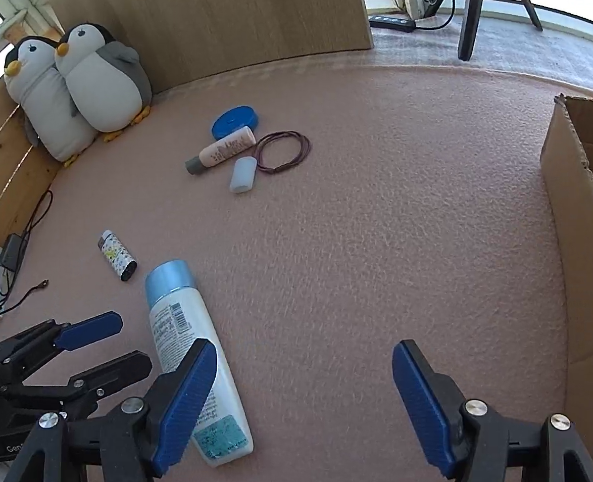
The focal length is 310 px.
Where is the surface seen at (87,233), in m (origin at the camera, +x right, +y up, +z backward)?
(-0.271, 0.014, -0.339)

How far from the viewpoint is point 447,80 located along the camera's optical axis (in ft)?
0.83

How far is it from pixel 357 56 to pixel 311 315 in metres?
0.31

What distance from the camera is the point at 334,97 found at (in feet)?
0.95

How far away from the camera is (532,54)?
0.799 ft

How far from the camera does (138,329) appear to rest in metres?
0.23

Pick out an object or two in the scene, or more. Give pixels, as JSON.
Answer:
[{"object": "cardboard box", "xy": [575, 276]}]

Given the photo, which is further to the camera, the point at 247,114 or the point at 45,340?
the point at 247,114

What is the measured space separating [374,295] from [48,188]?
0.68 meters

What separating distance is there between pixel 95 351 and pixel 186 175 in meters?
0.20

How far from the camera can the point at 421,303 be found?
0.17 m

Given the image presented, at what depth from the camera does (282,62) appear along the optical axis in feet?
1.22

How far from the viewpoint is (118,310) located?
25.1 centimetres

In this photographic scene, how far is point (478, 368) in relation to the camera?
0.454 ft

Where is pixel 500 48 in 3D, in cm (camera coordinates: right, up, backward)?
(24.2, 23.8, -26.3)

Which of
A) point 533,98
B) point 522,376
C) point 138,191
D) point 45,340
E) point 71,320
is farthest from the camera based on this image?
point 138,191

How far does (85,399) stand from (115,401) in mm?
100

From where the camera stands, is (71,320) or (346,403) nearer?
(346,403)
